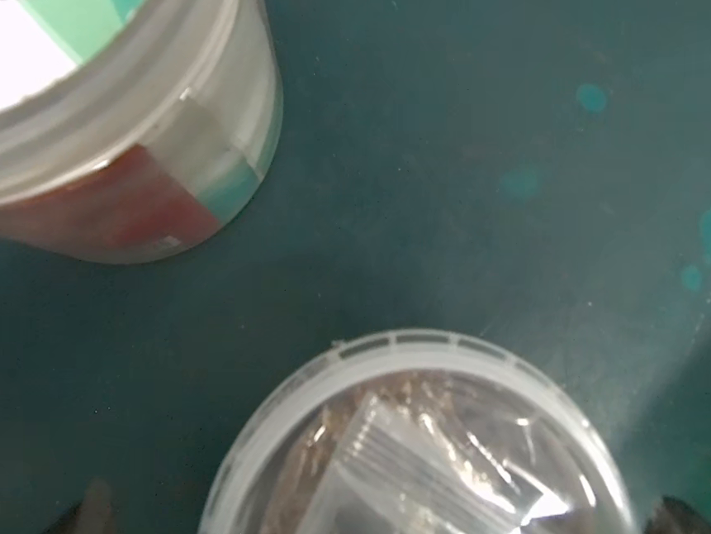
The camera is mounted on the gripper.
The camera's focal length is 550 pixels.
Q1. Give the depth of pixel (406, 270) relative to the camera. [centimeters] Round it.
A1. 15 centimeters

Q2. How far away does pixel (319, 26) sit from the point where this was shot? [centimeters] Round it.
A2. 16 centimeters

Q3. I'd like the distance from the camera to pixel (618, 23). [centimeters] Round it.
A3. 16 centimeters

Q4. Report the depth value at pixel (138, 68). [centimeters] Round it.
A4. 7 centimeters

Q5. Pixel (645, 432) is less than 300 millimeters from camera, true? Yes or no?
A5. yes

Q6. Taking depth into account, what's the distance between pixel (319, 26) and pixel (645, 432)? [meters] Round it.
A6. 0.14 meters

